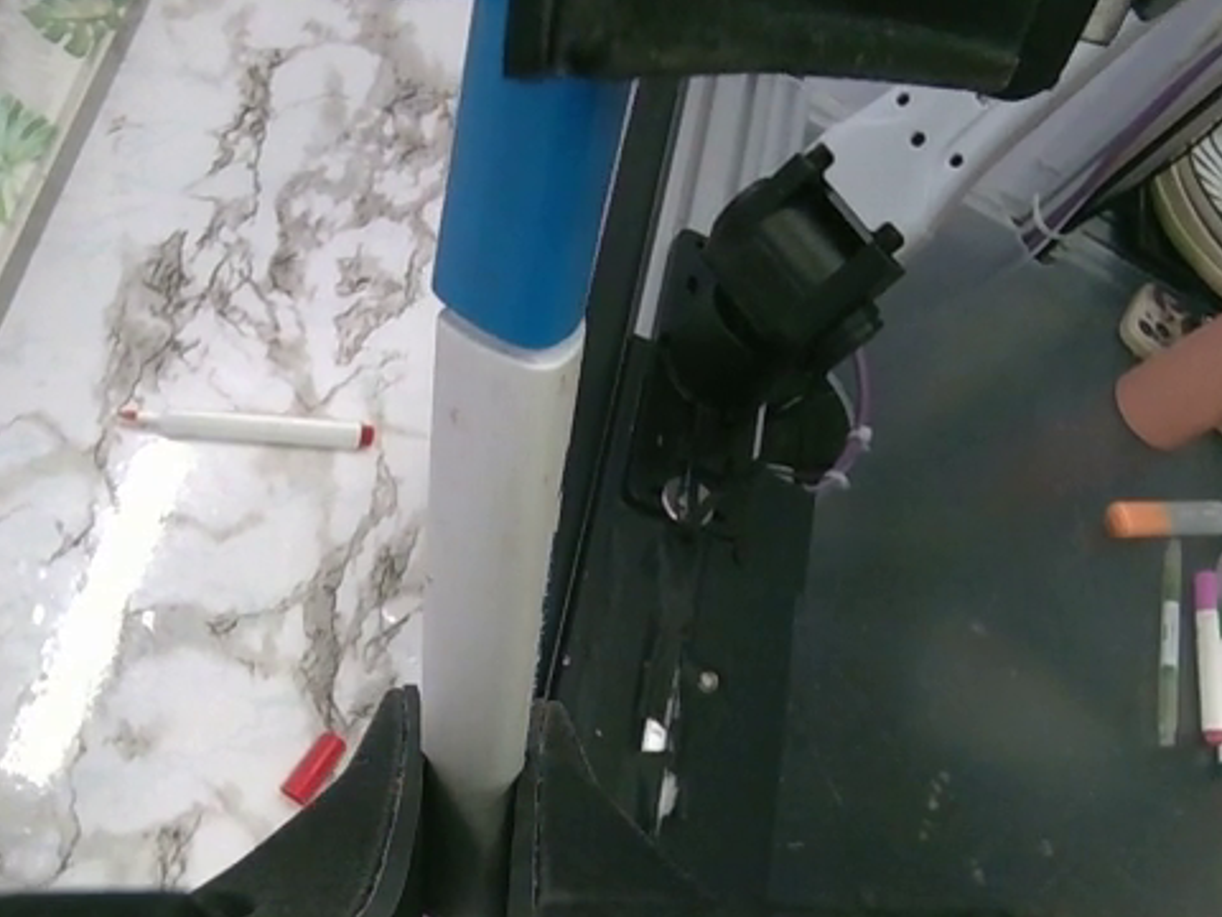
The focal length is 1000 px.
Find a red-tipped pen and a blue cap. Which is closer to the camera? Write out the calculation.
Red-tipped pen: at (245, 426), depth ≈ 45.3 cm
Blue cap: at (520, 174), depth ≈ 7.5 cm
Compare the depths: 7.5 < 45.3
Answer: blue cap
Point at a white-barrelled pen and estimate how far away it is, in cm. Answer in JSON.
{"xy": [500, 531], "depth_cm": 9.3}
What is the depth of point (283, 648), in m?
0.429
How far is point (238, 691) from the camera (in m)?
0.414
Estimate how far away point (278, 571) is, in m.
0.440
